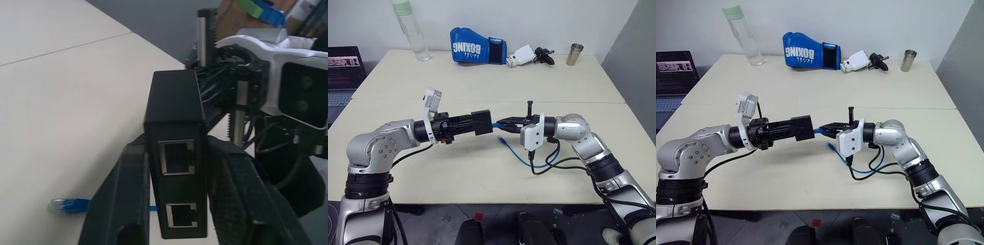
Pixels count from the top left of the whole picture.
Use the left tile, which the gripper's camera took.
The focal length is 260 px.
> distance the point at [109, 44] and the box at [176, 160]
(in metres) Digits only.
0.470
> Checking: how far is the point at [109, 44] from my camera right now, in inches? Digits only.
20.1
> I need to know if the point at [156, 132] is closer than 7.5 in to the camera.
Yes.
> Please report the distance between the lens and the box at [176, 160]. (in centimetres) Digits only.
8.9
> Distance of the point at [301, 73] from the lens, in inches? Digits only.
6.3
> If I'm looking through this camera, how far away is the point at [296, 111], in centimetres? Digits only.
17.0
